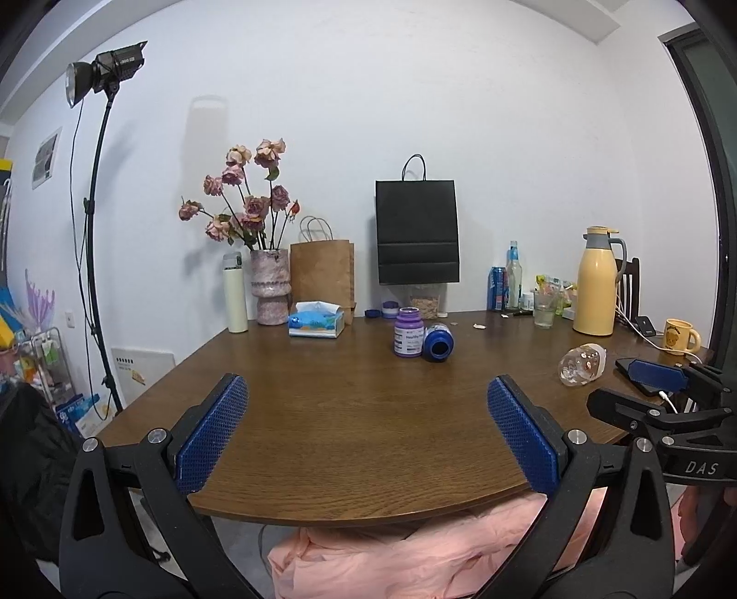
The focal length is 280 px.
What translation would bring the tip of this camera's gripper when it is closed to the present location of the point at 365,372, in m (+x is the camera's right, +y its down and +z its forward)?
(-0.001, 0.113, 0.387)

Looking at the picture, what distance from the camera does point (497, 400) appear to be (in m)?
0.100

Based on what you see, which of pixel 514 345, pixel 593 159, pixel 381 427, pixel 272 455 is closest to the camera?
pixel 272 455

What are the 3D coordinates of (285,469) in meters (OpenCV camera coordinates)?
(-0.088, 0.191, 0.256)

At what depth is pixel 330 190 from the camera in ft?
2.973

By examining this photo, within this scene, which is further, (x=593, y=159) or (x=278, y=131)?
(x=593, y=159)

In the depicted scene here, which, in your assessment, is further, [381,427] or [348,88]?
[348,88]

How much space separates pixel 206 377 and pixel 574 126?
1705 mm

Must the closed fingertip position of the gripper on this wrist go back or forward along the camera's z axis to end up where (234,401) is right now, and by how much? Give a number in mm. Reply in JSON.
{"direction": "back", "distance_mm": 35}

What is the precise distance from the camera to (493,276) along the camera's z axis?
975mm

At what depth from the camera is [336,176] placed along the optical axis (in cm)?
90.0

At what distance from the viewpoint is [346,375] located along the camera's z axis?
504 mm

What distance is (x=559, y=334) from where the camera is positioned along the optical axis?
662mm

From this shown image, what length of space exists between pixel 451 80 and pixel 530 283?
0.886 metres

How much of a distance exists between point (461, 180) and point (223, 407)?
3.396ft

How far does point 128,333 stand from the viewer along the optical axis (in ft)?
3.024

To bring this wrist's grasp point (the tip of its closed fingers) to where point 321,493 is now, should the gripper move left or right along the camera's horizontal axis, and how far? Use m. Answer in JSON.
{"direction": "left", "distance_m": 0.043}

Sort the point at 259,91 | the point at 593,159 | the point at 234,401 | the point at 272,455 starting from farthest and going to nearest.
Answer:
1. the point at 593,159
2. the point at 259,91
3. the point at 272,455
4. the point at 234,401

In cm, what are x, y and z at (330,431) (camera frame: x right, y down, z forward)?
(-4.6, 17.8, 33.5)

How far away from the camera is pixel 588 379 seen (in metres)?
0.369

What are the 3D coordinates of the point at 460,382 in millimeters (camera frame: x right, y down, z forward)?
(164, 154, 458)

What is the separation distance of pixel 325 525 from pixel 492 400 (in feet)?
0.671

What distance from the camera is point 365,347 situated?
65.7 centimetres

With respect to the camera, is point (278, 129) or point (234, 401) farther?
point (278, 129)

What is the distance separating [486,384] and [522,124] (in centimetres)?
108.2

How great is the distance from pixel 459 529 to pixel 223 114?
129.5 cm

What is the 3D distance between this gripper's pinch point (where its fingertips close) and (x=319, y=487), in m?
0.194
